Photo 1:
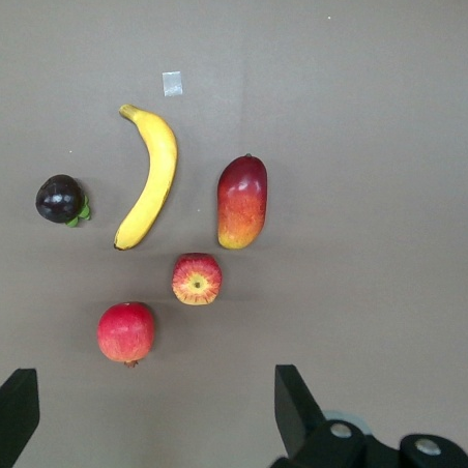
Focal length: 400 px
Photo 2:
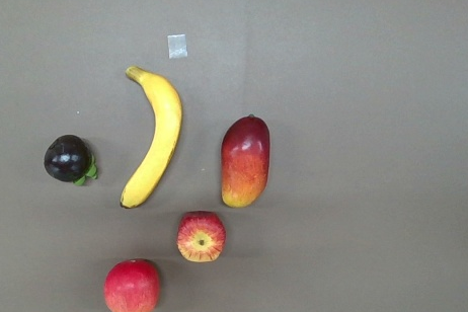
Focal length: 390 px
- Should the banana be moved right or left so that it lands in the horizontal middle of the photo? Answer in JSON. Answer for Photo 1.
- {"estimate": "right"}
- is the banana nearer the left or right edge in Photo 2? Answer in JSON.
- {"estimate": "left"}
